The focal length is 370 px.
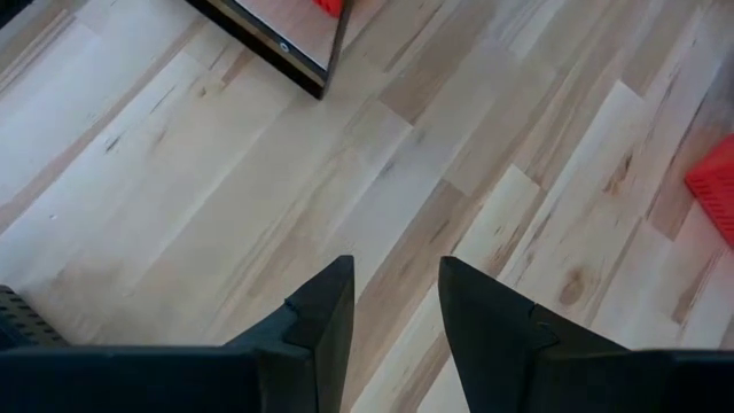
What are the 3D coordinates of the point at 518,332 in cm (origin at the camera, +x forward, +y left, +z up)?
(6.4, -2.6, -2.1)

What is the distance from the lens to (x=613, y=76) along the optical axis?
1.185 ft

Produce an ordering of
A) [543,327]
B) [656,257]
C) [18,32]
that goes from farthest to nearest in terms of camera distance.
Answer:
[656,257] > [18,32] > [543,327]

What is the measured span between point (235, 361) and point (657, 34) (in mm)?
501

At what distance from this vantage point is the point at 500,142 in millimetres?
329

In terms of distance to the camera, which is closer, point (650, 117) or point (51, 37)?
point (51, 37)

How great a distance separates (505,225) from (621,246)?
11.9cm

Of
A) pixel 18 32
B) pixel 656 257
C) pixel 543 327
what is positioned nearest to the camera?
pixel 543 327

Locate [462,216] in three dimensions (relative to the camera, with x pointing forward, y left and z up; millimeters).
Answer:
(314, -79, -5)

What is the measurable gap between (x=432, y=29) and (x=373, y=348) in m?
0.276

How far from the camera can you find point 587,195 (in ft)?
1.116

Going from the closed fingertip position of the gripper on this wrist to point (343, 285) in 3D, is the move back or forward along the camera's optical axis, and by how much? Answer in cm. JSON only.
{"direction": "back", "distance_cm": 2.6}

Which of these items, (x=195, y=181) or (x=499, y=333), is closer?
(x=499, y=333)

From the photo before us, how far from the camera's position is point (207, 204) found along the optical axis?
0.904 feet

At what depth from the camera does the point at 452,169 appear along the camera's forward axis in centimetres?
31.7

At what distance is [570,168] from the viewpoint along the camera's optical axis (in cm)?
34.0

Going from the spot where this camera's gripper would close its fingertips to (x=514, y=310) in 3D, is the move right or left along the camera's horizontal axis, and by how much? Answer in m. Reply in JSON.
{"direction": "right", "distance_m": 0.018}

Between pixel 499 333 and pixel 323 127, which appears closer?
pixel 499 333

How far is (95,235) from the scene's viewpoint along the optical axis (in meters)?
0.259

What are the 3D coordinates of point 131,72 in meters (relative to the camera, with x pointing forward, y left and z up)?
(0.276, 0.178, 0.103)

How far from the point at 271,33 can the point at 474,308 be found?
0.804ft

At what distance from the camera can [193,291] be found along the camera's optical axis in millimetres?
267

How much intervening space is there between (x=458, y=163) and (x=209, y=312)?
229mm

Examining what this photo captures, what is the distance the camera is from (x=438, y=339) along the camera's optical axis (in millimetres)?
298

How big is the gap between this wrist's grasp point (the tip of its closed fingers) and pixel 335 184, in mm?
194

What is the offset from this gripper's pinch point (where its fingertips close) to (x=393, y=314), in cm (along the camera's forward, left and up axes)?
(18.4, -0.9, -6.4)

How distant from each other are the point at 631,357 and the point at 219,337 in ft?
0.903
